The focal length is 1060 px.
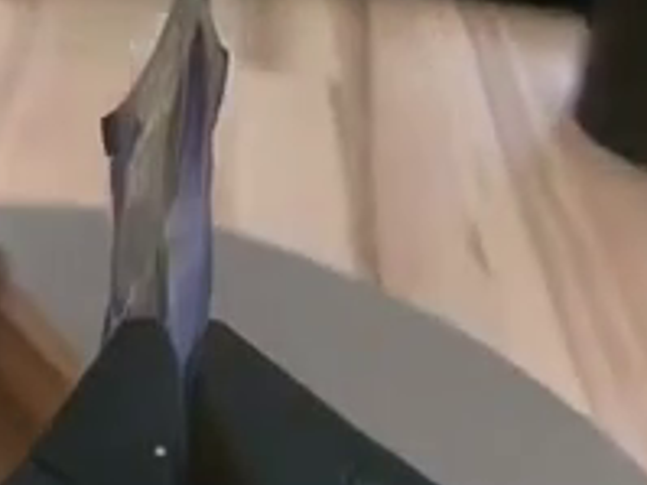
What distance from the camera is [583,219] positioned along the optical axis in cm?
44.2

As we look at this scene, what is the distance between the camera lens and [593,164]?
476 mm

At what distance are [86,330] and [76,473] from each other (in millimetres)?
262

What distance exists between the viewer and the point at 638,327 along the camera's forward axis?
0.400m

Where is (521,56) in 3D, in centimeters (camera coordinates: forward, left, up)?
(54.0, -9.1, 9.0)

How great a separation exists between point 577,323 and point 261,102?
153mm

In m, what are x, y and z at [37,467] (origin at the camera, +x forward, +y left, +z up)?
(0.071, 0.020, -0.016)

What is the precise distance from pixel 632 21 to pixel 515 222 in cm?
9.7

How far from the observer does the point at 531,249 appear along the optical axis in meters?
0.421

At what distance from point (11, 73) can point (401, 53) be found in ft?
0.612

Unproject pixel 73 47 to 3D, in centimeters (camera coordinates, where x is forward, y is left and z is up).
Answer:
(45.6, 11.0, 8.7)

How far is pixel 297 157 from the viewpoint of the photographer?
0.431 metres

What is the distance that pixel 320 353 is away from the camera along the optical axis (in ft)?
1.137

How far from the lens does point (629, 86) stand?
1.533 feet

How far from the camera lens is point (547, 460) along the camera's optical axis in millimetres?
337

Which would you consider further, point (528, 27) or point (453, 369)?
point (528, 27)

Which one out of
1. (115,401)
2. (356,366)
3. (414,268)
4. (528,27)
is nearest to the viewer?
(115,401)

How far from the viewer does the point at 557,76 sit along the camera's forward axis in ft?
1.748

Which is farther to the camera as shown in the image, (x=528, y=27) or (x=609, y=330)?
(x=528, y=27)

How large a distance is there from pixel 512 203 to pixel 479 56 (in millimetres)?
116

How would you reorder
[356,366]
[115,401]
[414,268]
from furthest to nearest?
[414,268] → [356,366] → [115,401]

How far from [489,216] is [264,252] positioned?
0.320 ft

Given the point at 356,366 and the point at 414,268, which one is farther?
the point at 414,268
